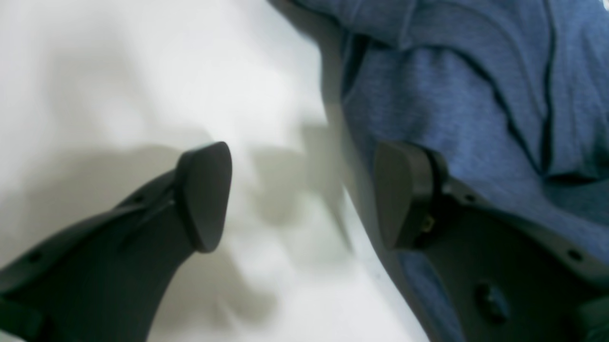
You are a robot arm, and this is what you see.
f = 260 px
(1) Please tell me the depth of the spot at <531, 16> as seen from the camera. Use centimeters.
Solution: 13.7
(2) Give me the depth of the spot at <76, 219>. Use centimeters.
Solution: 12.3
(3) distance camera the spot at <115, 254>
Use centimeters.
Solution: 6.0
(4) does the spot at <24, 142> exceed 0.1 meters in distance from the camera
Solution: yep
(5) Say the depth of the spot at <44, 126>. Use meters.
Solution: 0.131
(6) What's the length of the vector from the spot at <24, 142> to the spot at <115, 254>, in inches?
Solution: 4.9
